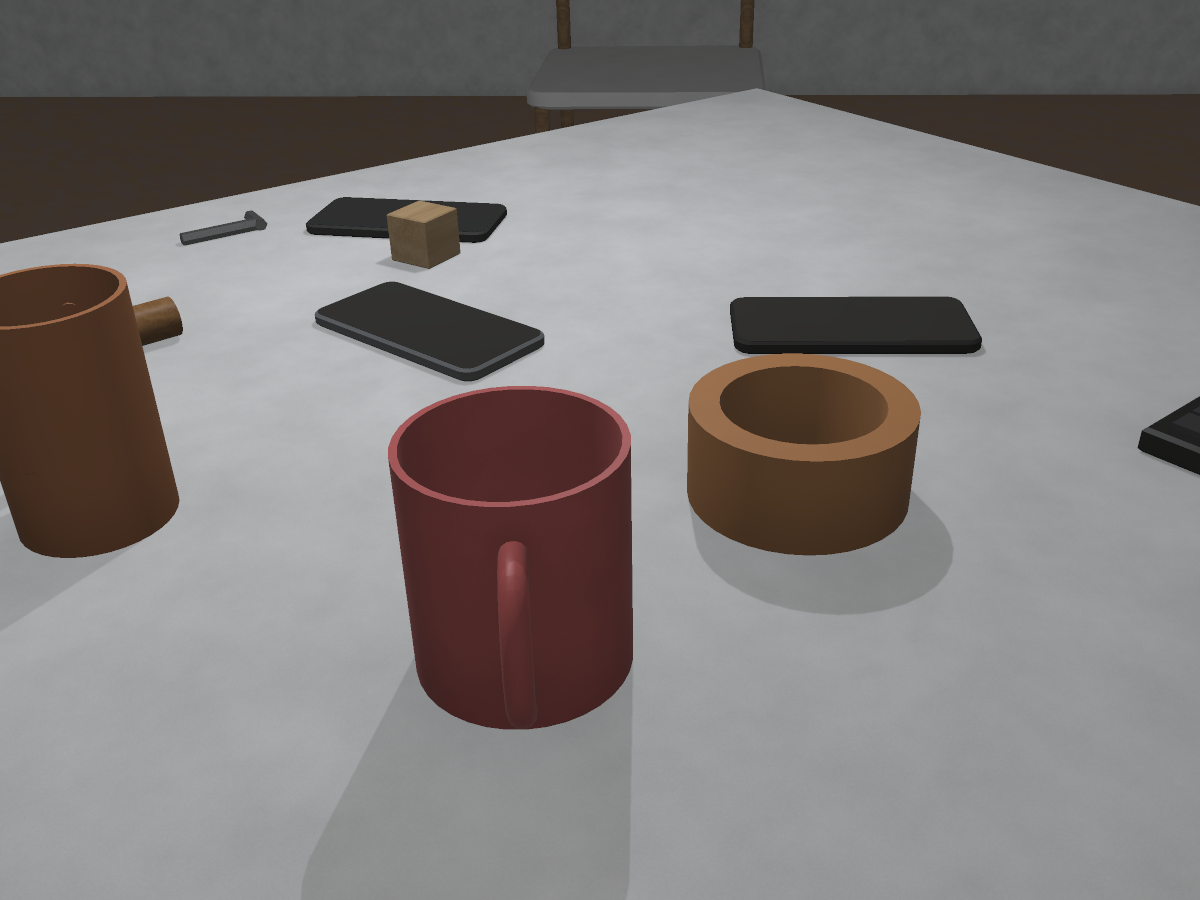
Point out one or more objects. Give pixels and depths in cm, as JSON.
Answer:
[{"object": "phone", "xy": [375, 210], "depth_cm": 90.4}, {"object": "block", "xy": [423, 234], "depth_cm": 80.4}]

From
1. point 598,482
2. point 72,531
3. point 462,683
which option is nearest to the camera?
point 598,482

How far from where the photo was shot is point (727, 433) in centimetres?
50.8

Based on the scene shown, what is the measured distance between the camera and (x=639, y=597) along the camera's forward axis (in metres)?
0.49

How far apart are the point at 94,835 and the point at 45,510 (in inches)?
7.01

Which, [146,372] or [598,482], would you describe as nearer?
[598,482]

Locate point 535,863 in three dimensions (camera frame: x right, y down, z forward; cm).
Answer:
(-2.0, 13.1, 36.9)

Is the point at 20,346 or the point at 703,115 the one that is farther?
the point at 703,115

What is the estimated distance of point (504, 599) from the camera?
359mm

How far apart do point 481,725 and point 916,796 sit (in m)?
0.15

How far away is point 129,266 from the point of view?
0.83 meters

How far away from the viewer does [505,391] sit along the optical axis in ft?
1.46

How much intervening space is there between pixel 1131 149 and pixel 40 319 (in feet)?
11.08

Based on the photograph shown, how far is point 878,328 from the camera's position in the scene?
0.69m

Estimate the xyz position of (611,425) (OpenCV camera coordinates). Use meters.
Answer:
(0.004, -0.009, 0.425)

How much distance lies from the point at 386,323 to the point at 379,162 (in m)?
2.80

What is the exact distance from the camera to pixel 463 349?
68.2 centimetres

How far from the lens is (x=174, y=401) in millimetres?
651
